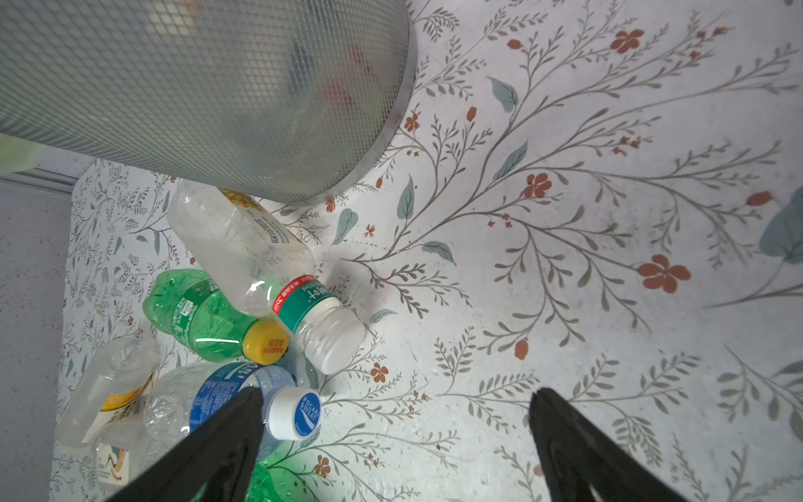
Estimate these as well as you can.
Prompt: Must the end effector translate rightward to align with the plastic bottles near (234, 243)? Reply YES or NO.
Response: NO

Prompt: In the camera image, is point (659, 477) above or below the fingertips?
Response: below

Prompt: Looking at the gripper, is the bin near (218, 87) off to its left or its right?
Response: left

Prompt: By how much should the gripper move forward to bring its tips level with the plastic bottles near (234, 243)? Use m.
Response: 0.129 m

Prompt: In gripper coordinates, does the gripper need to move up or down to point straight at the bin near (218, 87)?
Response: up

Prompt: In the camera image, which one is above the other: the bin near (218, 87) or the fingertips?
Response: the bin near (218, 87)

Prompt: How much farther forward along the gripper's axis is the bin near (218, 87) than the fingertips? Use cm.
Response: 9.2 cm

